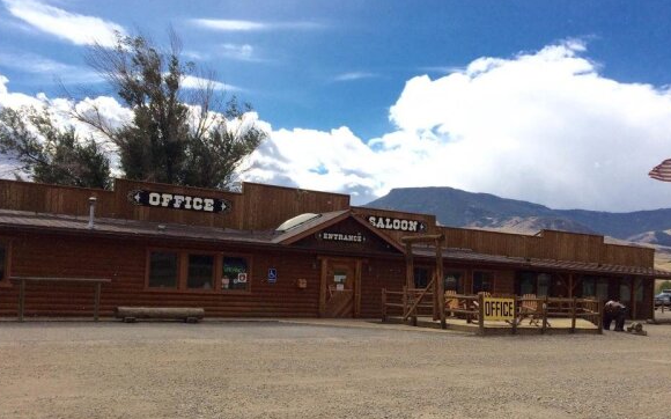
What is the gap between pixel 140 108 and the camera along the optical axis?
36.7m

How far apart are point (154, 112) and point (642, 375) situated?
101 ft

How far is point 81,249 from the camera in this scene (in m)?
18.2

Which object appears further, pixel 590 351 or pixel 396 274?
pixel 396 274

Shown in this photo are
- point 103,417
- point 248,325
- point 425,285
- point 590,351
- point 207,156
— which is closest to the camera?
point 103,417

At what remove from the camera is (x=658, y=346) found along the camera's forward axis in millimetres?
17024

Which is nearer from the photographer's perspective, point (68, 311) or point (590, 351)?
point (590, 351)

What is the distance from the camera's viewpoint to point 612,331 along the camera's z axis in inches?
844

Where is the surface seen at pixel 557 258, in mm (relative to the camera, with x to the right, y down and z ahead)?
(9773, 2170, 30341)

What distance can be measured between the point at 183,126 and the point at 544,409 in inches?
1258

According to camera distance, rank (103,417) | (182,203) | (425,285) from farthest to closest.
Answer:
1. (425,285)
2. (182,203)
3. (103,417)

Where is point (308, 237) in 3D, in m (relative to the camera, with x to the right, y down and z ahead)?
(-0.83, 0.87, 21.09)

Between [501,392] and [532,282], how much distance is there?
20.1 metres

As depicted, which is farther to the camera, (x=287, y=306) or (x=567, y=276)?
(x=567, y=276)

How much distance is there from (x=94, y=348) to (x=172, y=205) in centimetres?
997

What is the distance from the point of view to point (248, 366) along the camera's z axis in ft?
33.3

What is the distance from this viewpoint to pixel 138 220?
20.3 m

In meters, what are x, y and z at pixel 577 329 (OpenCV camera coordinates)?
(6.99, 3.45, 19.83)

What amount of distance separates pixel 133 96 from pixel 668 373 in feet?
104

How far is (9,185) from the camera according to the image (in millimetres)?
18736

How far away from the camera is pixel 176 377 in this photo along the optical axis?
884cm

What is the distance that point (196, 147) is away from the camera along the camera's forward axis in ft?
125

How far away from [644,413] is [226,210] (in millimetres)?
15490
